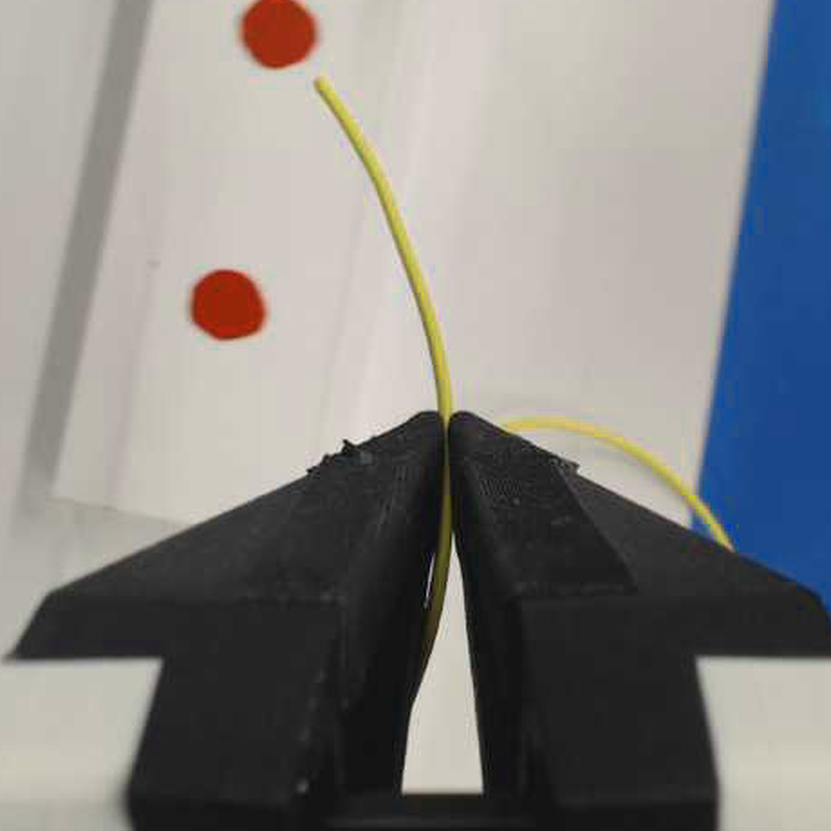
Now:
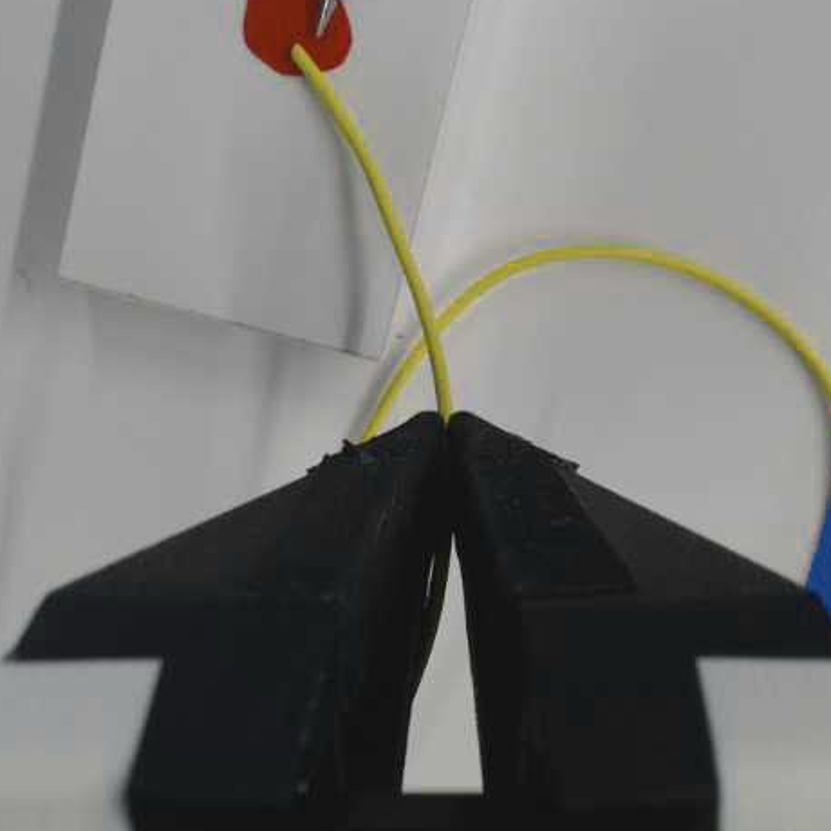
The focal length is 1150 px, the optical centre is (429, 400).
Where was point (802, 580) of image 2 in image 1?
hidden
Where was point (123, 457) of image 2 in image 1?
hidden
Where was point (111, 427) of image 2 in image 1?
hidden
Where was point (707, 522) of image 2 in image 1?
hidden
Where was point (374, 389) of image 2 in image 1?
hidden
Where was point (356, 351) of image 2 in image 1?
hidden
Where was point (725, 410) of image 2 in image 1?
hidden
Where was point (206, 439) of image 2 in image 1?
hidden
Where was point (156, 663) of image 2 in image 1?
on the gripper
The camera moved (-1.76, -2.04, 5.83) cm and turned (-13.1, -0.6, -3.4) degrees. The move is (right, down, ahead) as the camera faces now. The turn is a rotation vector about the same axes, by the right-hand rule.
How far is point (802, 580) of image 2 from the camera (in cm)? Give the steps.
Match in image 1: hidden, so can't triangulate
Depth ≈ 22.3 cm
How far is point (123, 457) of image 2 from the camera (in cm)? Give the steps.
Match in image 1: hidden, so can't triangulate
Depth ≈ 21.4 cm
